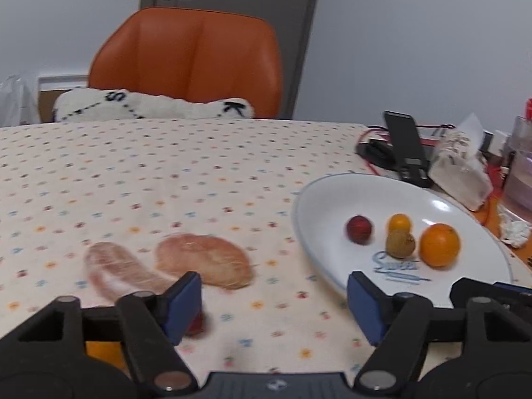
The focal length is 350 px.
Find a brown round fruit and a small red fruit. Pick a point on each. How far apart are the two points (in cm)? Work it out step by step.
Brown round fruit: pixel (400, 242), depth ≈ 29.5 cm
Small red fruit: pixel (358, 228), depth ≈ 30.4 cm
Difference in the image plane ≈ 3.9 cm
Depth difference = 30.4 - 29.5 = 0.9 cm
Distance = √(difference in the image plane² + depth difference²) = √(3.9² + 0.9²) = 4.0 cm
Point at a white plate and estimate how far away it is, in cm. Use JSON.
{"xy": [327, 202], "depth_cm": 32.5}
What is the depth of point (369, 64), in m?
1.320
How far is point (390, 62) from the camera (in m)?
1.205
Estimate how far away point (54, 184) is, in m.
0.308
